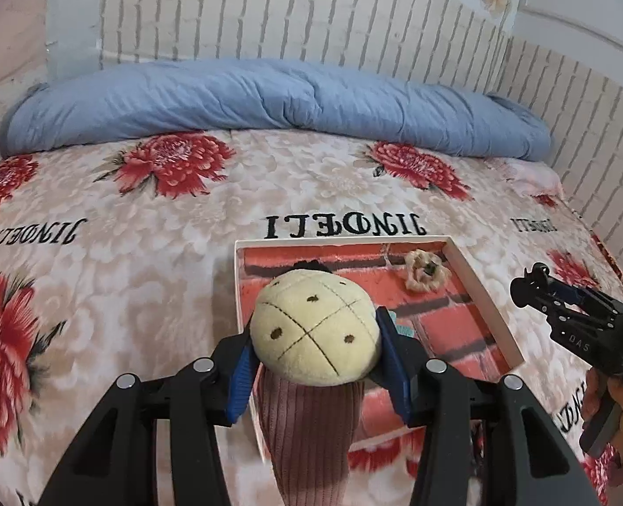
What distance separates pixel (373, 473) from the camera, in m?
0.185
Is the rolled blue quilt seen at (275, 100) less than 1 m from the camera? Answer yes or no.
Yes.
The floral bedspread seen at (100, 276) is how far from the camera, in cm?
26.8
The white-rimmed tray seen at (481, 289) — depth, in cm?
33.5
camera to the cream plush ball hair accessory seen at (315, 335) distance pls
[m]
0.086
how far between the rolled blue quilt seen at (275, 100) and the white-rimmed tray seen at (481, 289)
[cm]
58.2
